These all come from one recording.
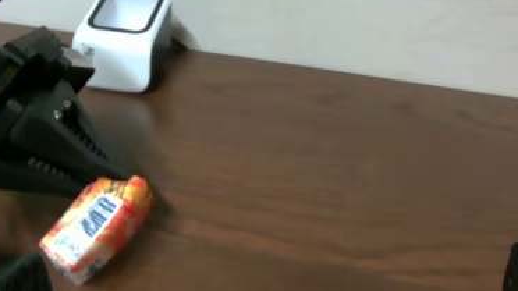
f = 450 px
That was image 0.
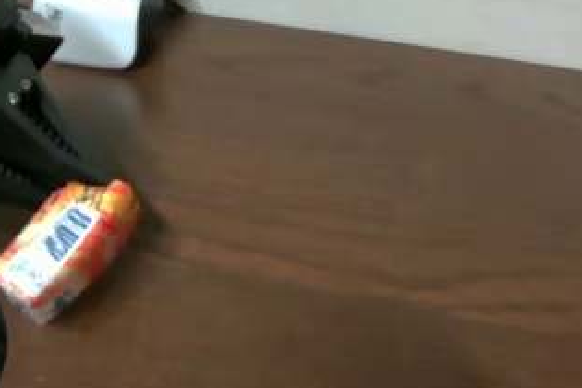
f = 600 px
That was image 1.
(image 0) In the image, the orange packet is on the left.
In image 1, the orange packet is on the left.
